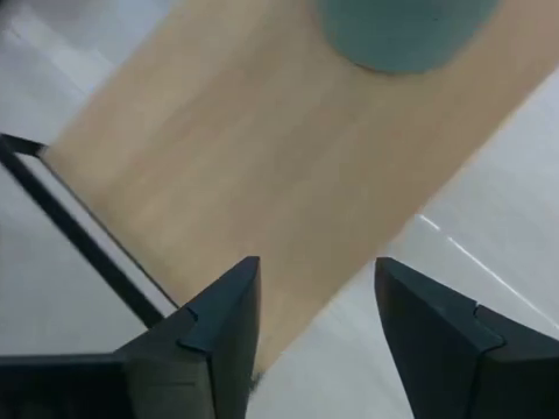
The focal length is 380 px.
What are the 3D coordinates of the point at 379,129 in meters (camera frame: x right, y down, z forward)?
(0.057, -0.045, 0.213)

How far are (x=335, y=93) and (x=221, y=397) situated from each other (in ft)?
0.608

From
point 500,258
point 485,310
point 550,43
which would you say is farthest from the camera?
point 500,258

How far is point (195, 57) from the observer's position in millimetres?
233

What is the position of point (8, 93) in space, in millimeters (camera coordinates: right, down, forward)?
(-300, -129, 427)

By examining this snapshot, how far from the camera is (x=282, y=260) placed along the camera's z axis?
221mm

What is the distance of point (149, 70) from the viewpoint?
23.7cm

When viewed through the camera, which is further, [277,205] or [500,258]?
[500,258]

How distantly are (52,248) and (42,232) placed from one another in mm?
22

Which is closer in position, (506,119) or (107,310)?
(506,119)

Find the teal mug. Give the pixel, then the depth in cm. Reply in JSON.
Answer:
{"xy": [404, 28], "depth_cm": 16.3}

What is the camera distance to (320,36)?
0.220m

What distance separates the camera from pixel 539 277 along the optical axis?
330mm

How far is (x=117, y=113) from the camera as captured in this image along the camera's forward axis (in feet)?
0.783

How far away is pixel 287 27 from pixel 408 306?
0.637ft

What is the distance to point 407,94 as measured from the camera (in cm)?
21.2

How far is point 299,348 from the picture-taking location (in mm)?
363

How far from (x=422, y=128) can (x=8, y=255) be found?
0.439 metres
